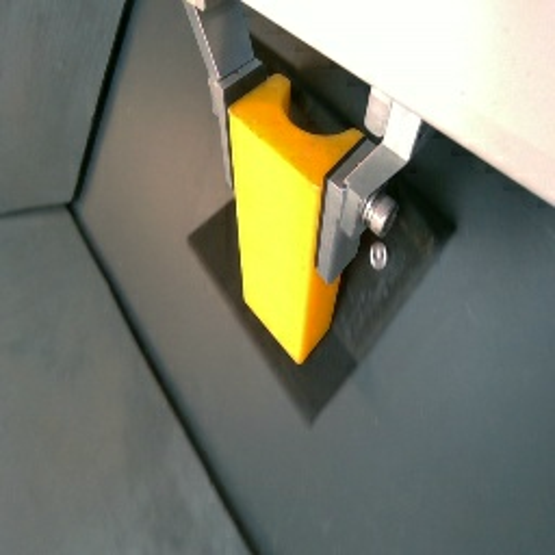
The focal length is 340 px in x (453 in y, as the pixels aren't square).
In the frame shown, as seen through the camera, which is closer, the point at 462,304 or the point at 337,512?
the point at 462,304

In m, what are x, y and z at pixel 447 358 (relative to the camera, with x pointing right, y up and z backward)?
(0.094, -0.033, -0.180)

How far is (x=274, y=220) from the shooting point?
140 mm

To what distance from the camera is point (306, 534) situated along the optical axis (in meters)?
0.239

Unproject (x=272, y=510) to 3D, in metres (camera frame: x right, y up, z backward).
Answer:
(0.001, -0.133, -0.255)

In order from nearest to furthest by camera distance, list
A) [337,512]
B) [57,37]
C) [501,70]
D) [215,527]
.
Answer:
1. [501,70]
2. [337,512]
3. [215,527]
4. [57,37]

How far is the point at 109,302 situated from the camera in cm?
32.7

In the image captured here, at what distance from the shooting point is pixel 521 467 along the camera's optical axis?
0.166 metres

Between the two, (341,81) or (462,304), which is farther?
(341,81)

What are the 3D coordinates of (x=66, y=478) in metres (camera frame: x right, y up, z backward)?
(-0.169, -0.124, -0.275)

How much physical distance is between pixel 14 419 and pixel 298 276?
291 mm

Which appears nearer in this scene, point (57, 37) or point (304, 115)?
point (304, 115)

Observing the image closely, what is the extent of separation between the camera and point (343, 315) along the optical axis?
7.96 inches

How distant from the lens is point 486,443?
0.173 m

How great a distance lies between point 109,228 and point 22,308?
0.101m

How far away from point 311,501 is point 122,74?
0.310 m

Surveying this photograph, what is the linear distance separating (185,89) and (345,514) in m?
0.259

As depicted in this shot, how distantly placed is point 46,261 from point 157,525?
227 mm

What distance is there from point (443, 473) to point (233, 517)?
0.534ft

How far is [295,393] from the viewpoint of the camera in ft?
0.627

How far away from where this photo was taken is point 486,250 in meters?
0.166

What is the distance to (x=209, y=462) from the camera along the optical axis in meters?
0.287

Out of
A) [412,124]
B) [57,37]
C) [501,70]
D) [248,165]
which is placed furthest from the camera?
[57,37]
